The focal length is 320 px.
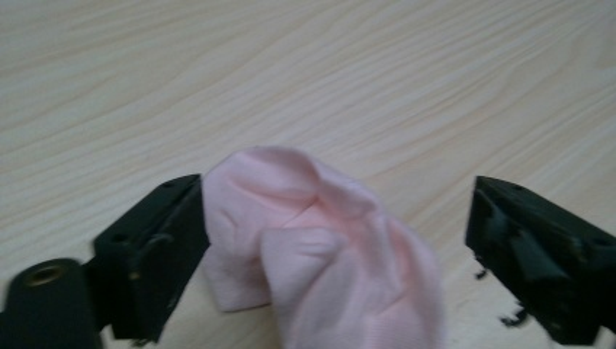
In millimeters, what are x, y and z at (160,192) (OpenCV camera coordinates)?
(-37, 4, 78)

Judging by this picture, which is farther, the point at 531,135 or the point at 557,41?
the point at 557,41

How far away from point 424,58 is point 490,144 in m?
0.071

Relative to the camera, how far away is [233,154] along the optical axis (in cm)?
15.9

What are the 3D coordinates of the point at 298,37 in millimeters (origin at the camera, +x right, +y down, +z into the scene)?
(-6, -91, 208)

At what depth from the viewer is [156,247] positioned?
65mm

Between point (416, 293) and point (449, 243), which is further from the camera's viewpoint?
point (449, 243)

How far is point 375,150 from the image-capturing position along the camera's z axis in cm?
17.7

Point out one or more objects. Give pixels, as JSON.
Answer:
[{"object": "pink cloth", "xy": [320, 255]}]

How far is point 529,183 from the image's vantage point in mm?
177

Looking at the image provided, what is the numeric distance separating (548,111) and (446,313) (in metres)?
0.150

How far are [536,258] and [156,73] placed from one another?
198 millimetres

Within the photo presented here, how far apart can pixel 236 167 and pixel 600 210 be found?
0.199m

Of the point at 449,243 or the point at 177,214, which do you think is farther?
the point at 449,243

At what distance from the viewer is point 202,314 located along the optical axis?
135mm

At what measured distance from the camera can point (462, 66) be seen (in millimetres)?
211

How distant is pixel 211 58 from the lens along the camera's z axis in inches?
7.62

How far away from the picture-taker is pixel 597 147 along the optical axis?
0.192 metres
